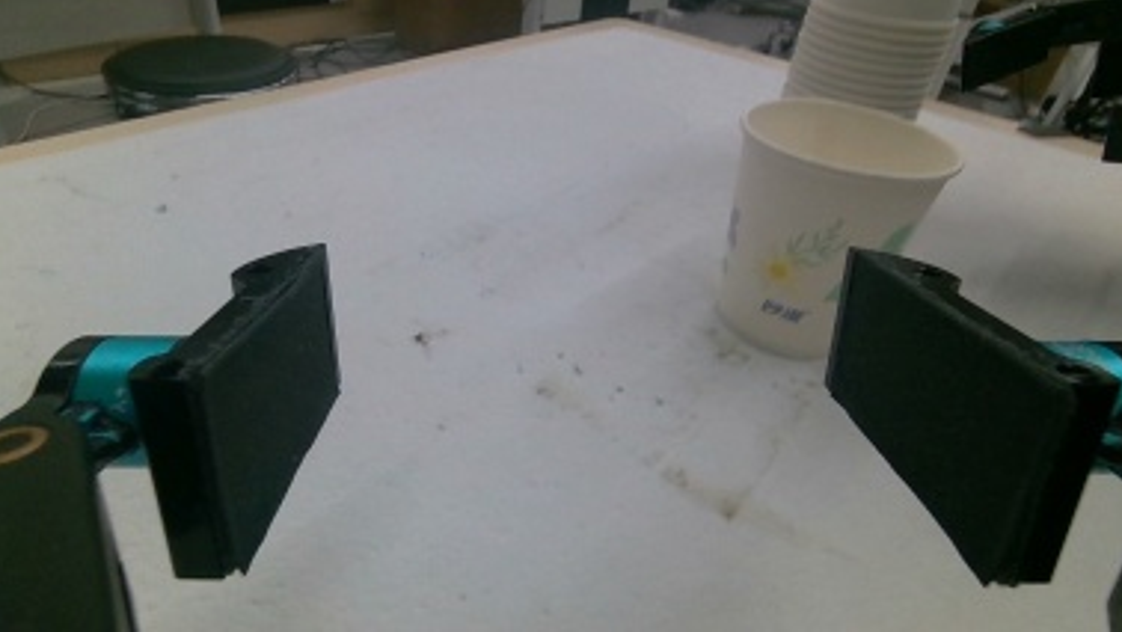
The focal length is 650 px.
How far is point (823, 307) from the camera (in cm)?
23.3
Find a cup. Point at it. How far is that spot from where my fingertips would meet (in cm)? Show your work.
Where the fingertips would meet: pixel (580, 318), depth ≈ 11.4 cm
Cup: pixel (847, 170), depth ≈ 20.1 cm
Forward = object depth - fingertip depth = 20.1 - 11.4 = 8.7 cm
Right of the fingertips ≈ 9.1 cm
Down from the fingertips ≈ -4.0 cm
Distance = sqrt(forward^2 + right^2 + down^2) = sqrt(8.7^2 + 9.1^2 + (-4.0)^2) = 13.2 cm
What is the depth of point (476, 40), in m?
2.532
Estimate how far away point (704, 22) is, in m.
3.203
